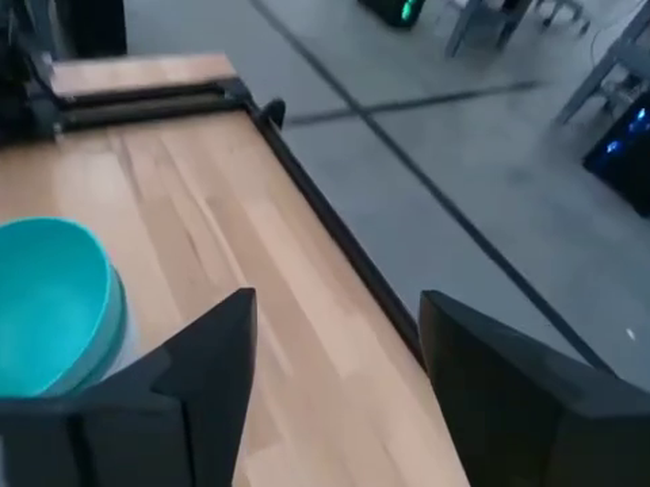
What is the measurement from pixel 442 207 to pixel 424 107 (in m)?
0.942

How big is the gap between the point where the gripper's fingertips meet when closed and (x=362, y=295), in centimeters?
48.8

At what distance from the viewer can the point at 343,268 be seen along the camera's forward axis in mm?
612

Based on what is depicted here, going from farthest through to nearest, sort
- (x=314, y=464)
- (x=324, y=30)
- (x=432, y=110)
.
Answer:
(x=324, y=30) → (x=432, y=110) → (x=314, y=464)

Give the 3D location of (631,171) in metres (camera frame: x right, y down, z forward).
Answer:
(1.832, -0.435, 2.749)

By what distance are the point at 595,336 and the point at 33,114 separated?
2208 millimetres

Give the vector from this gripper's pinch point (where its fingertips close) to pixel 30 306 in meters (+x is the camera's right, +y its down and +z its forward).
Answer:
(-0.239, 0.033, 0.220)

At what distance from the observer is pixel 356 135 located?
2.497 meters

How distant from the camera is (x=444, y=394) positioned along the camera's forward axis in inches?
3.72

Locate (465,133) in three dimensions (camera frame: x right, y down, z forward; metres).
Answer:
(0.881, -0.701, 2.837)

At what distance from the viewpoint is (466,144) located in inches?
108.63

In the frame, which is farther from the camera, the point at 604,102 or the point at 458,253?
the point at 604,102

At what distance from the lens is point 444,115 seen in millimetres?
2907

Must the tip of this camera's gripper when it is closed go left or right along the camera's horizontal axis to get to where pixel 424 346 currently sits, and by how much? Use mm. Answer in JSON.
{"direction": "right", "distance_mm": 22}

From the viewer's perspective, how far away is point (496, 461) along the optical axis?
77 mm

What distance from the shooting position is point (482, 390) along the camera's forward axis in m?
0.080

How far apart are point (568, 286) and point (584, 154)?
4.370 feet

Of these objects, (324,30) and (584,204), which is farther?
(324,30)

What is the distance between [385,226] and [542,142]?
1.616 metres

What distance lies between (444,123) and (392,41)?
1.026m

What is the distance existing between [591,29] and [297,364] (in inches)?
213.94

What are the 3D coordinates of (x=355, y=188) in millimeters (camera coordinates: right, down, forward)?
(145, -272, 2185)

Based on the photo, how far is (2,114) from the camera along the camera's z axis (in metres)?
0.554

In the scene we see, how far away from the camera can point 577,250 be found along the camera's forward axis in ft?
7.719

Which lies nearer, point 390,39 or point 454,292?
point 454,292

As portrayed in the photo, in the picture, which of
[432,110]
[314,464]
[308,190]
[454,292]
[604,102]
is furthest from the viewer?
[604,102]

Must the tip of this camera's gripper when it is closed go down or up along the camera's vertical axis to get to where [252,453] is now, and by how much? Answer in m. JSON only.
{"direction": "down", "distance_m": 0.192}
